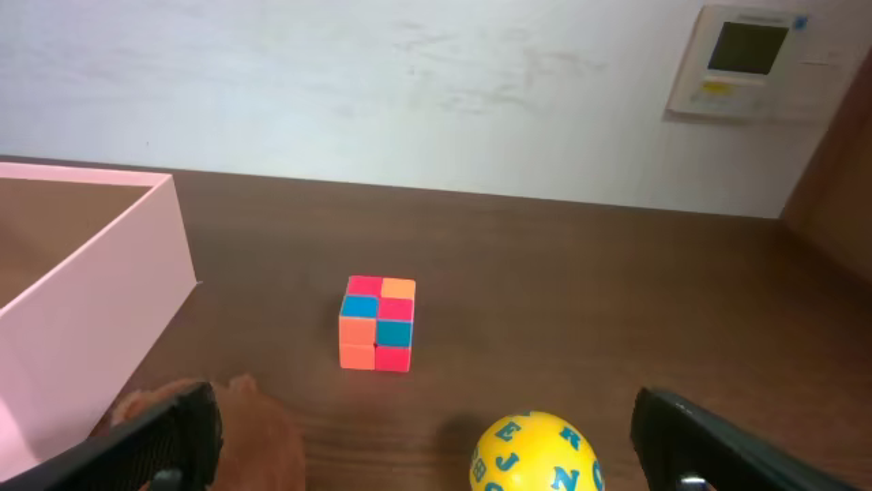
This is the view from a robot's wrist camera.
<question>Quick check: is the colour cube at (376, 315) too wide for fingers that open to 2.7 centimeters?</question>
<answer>yes</answer>
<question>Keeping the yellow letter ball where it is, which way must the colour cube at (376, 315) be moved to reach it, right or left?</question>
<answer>right</answer>
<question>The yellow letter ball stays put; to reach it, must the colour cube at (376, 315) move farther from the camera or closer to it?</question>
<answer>closer</answer>
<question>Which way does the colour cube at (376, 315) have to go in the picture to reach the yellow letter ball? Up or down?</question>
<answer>down</answer>
